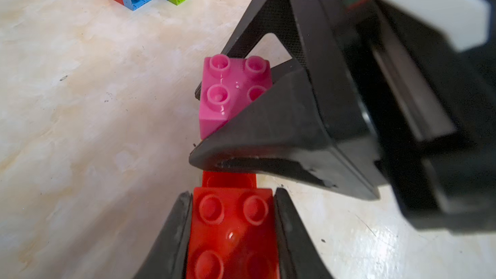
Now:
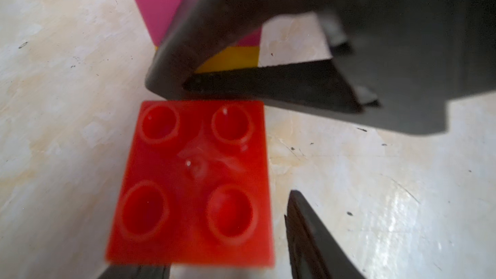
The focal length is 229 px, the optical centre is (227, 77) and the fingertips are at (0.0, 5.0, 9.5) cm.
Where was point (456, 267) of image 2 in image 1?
out of view
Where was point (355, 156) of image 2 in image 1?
[330, 195]
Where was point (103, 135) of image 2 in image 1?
[132, 162]
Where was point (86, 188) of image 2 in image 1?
[118, 206]
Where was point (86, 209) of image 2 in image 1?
[117, 223]
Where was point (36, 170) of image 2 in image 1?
[76, 187]
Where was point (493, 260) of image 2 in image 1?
out of view
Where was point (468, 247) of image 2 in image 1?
[408, 272]
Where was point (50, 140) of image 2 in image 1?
[87, 163]
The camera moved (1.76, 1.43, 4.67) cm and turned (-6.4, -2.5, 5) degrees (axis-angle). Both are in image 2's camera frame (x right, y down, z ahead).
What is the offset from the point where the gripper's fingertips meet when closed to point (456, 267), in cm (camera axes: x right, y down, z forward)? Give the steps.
In image 1: out of view, so can't triangulate
Depth: about 11.4 cm
Right of the camera: about 11.4 cm
Down from the camera: about 8.9 cm
Offset = (right, down, depth) - fingertips = (11.4, 8.9, 11.4) - (0.0, 5.0, 9.5) = (11.4, 3.9, 1.9) cm
Between the fingers? no
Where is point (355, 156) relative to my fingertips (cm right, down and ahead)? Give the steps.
In image 1: (330, 195)
Lens distortion: small
With the camera's turn undone = (330, 195) rotated by (6.4, 2.5, -5) degrees = (346, 157)
Shift in x = 346 - 355 = -9 px, too small to triangulate
Depth: about 14.4 cm
Right of the camera: about 8.1 cm
Down from the camera: about 4.7 cm
Offset = (right, down, depth) - fingertips = (8.1, 4.7, 14.4) - (0.0, 5.0, 9.5) = (8.1, -0.3, 4.9) cm
Between the fingers? no
